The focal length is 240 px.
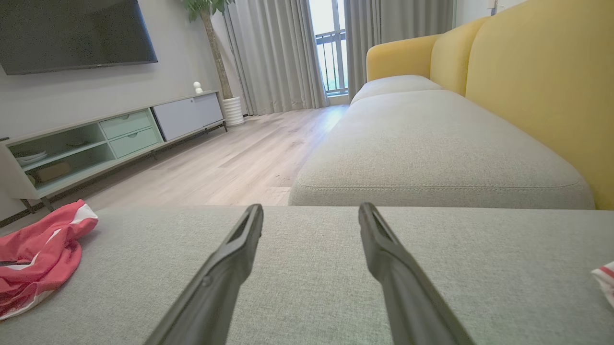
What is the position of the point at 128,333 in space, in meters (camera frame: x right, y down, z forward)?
(-0.146, 0.117, 0.187)

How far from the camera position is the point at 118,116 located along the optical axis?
1781 mm

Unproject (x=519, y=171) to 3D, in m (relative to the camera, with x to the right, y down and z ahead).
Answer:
(0.363, -0.034, 0.393)

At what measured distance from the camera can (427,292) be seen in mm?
64

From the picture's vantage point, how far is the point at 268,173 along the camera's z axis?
59.52 inches

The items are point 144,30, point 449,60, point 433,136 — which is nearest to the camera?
point 433,136

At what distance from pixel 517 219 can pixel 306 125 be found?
2.498m

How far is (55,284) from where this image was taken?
0.801 feet

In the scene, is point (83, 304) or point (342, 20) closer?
point (83, 304)

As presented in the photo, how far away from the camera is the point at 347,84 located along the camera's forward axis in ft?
10.945

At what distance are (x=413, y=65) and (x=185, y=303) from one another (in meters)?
2.673

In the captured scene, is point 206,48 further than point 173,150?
Yes

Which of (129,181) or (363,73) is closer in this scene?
(129,181)

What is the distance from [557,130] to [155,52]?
9.967ft

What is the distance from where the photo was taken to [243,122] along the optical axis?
333.4 cm

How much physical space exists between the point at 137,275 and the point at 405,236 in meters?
0.290

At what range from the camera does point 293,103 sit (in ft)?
12.010

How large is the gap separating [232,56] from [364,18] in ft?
6.396

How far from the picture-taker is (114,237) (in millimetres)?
347

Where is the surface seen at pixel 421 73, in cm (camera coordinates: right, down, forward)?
(107.7, -111.7, 219.6)

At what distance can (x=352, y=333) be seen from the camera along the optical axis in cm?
16.0

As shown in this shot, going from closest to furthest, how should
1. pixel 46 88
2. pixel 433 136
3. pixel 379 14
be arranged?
pixel 433 136, pixel 46 88, pixel 379 14

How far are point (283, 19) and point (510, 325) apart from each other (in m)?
3.901
